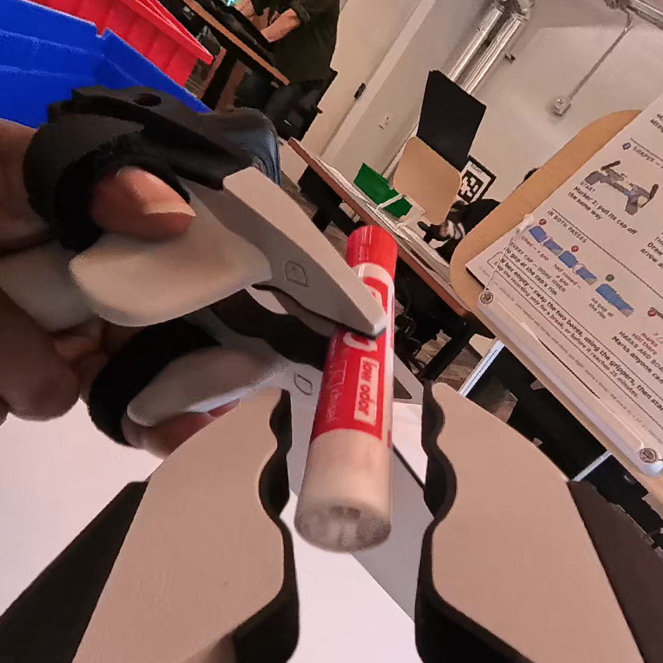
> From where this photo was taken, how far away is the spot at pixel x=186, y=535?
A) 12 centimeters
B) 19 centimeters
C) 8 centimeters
C)
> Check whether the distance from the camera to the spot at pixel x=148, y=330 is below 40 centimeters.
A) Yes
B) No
A)
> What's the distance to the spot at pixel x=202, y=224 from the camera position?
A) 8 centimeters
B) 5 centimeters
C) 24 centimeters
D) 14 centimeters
D)
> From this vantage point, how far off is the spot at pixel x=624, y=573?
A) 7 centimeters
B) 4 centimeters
A)
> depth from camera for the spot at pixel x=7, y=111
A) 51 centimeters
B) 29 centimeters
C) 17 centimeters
A)
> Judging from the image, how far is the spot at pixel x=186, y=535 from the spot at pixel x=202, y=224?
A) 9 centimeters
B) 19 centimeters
A)
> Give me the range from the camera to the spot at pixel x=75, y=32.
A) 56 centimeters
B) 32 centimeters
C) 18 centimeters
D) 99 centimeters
A)
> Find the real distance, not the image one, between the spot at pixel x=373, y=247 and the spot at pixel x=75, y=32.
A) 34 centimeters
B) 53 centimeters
B)
